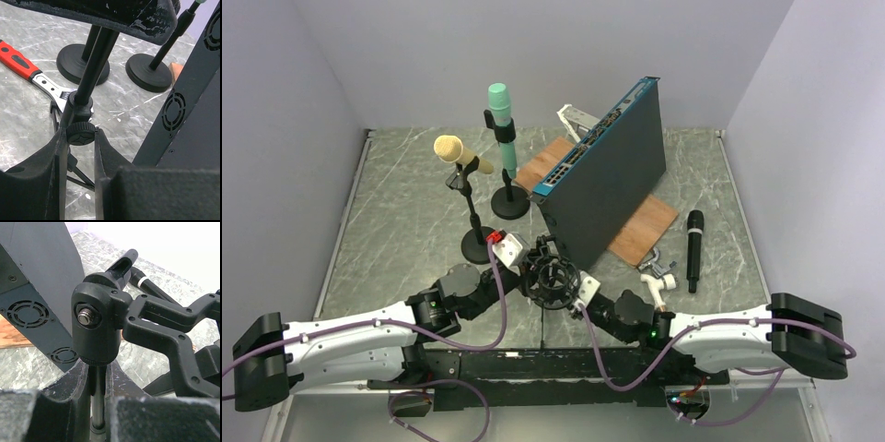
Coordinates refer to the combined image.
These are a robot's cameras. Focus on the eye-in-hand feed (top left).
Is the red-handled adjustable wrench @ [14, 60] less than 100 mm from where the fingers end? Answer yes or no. no
